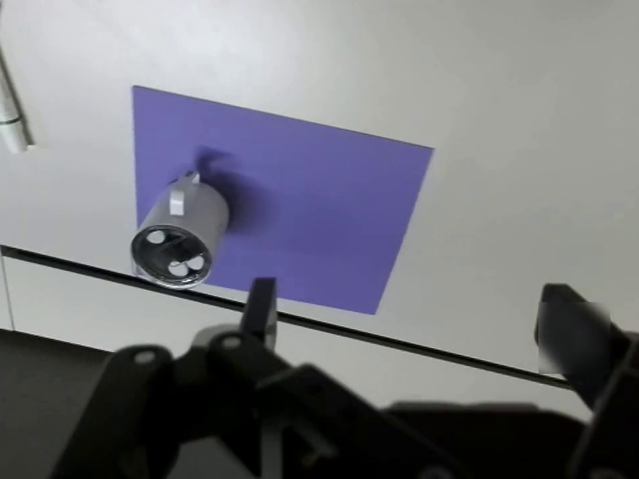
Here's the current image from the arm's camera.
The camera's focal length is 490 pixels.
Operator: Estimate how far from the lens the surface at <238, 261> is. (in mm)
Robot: 639mm
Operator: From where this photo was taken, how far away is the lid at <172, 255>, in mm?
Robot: 519mm
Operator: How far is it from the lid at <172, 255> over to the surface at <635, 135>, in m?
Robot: 0.502m
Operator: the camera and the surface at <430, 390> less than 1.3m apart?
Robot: yes
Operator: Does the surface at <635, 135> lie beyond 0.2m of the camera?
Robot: yes
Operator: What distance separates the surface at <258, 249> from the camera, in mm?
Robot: 626mm
